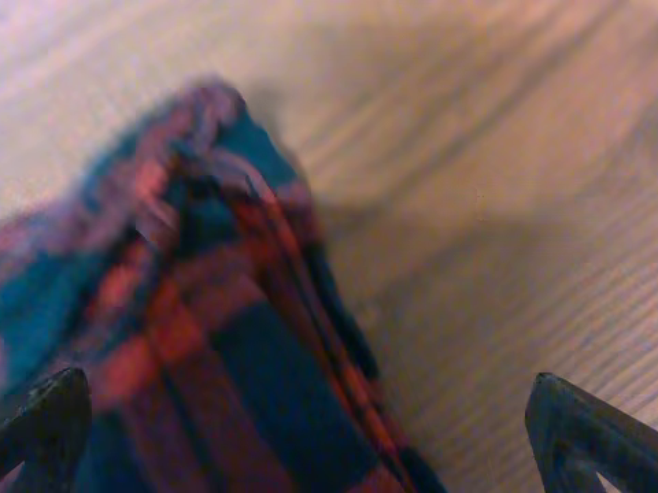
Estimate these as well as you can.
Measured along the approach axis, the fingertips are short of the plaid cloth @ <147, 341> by 0.026 meters.
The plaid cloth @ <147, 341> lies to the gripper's left.
